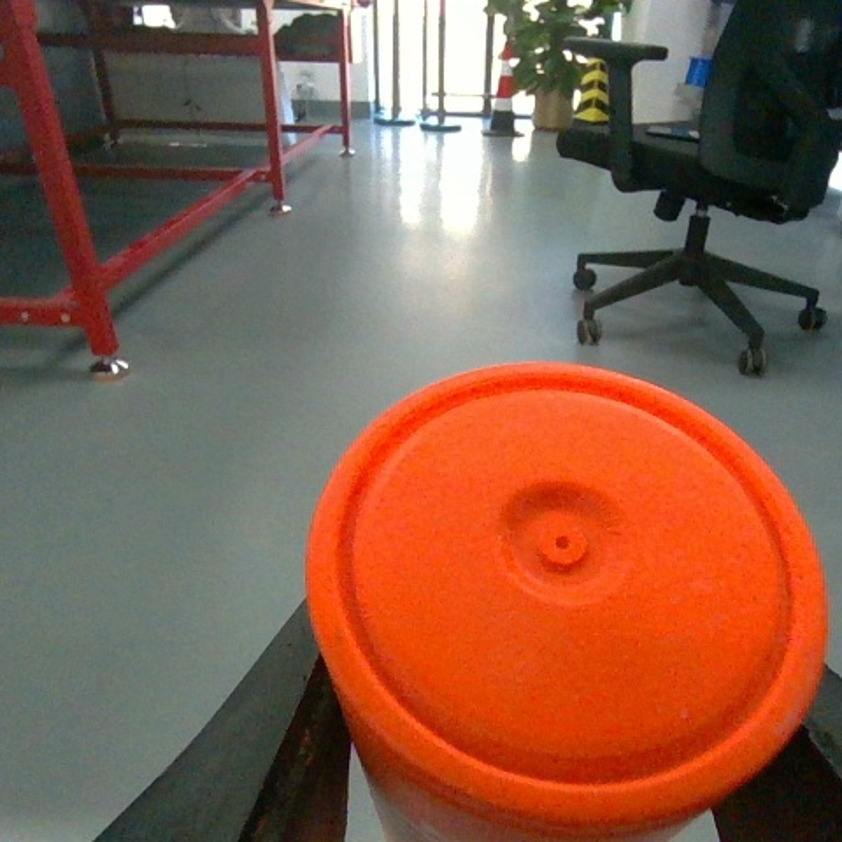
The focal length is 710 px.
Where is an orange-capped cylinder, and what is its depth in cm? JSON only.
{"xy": [567, 581], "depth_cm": 6.4}
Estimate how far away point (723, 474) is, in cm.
6.7
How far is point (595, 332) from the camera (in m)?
1.649
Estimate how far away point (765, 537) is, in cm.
6.5
